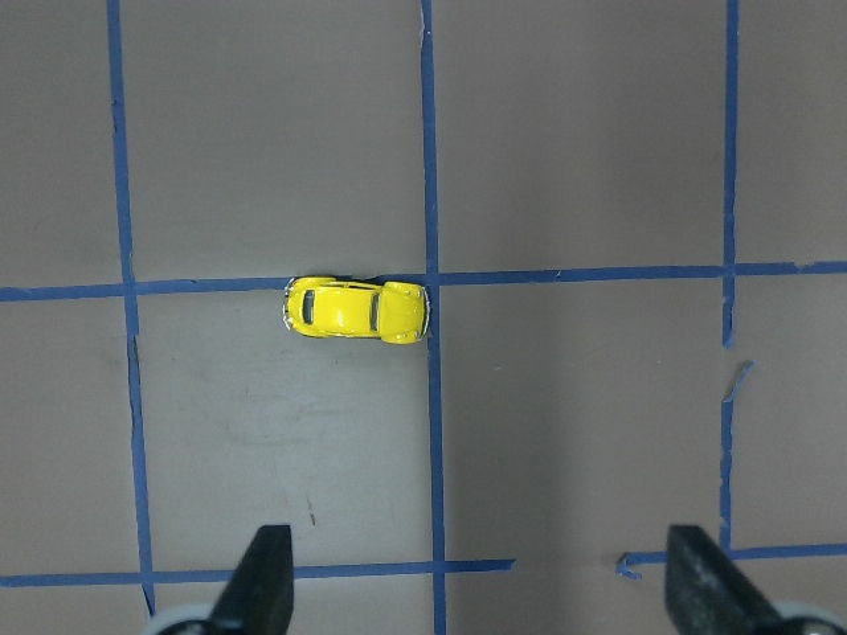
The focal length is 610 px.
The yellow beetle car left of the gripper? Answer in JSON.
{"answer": true}
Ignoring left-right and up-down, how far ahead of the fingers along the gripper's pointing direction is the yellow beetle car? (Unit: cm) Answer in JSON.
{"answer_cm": 30.3}
